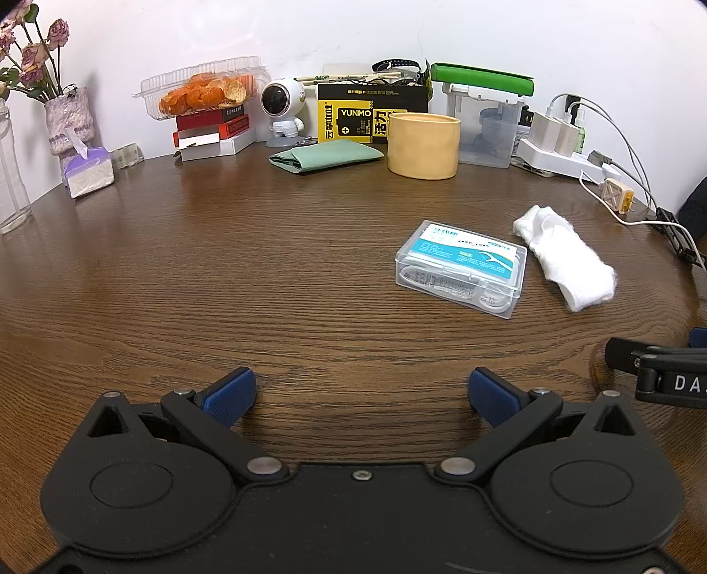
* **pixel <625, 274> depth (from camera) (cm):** 23
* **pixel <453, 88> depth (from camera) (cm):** 39
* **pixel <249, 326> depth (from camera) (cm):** 19
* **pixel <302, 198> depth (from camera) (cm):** 34
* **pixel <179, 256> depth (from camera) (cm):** 25
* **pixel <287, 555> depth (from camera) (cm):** 4
